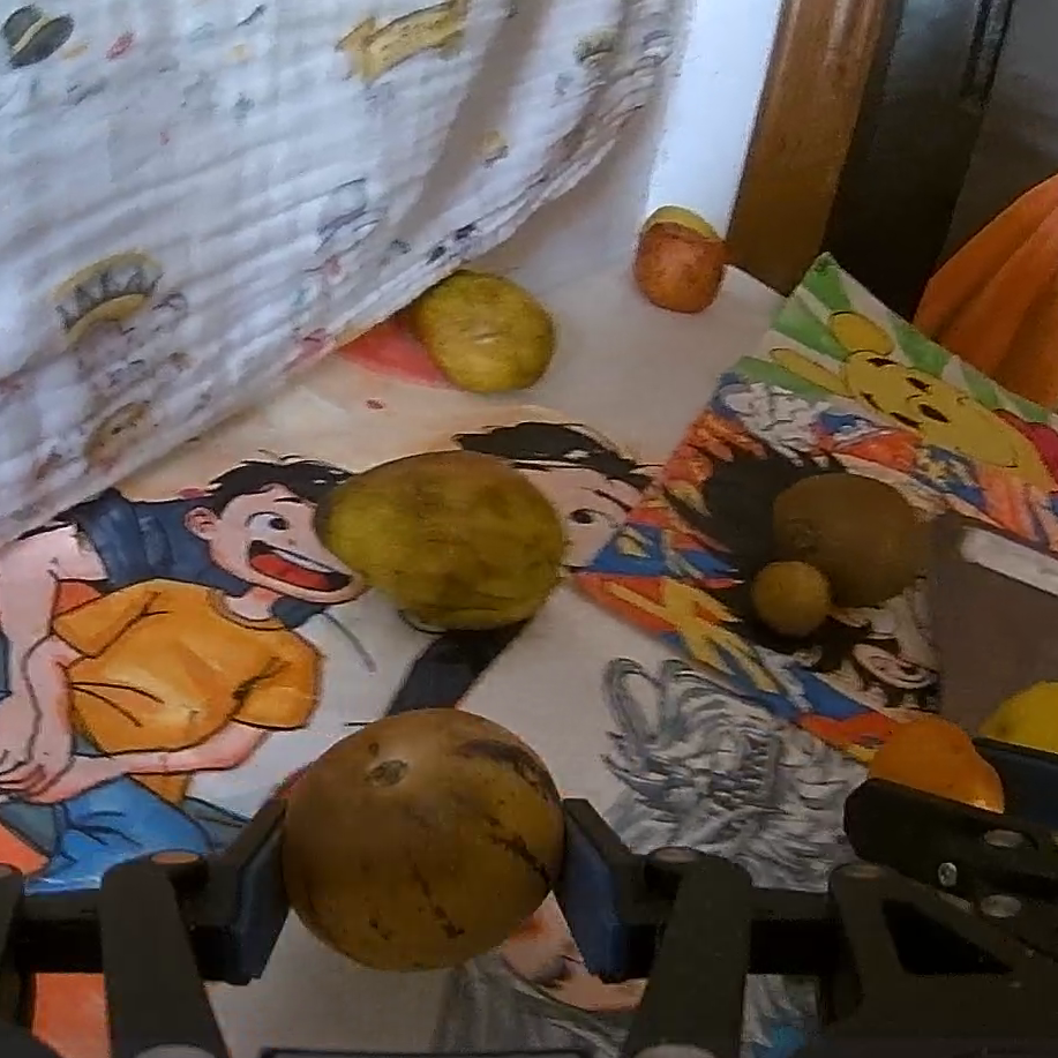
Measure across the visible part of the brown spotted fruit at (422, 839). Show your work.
Actual size ≈ 4.3 cm
Opposite edges: (404, 711), (440, 968)
Size in pixels = √((440 − 404)² + (968 − 711)²) = 260 px
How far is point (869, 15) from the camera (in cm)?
45.1
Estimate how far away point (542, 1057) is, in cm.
6.1
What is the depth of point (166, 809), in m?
0.196
